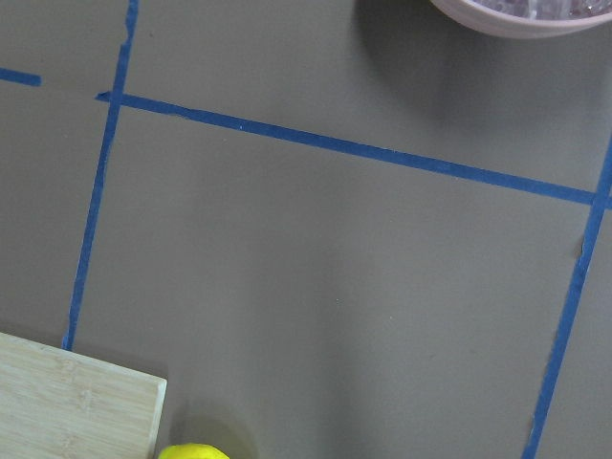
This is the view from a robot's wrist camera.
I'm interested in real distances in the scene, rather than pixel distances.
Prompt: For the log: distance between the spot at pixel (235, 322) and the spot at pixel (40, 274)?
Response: 184 mm

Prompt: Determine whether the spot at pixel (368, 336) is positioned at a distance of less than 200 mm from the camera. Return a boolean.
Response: False

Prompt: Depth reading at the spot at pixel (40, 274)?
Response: 398 mm

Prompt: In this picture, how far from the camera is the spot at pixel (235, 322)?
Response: 379 mm

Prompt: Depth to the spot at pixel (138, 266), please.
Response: 386 mm

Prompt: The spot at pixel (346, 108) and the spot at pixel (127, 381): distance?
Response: 295 mm

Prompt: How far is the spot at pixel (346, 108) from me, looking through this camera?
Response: 357 mm

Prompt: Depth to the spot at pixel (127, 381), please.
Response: 380 mm

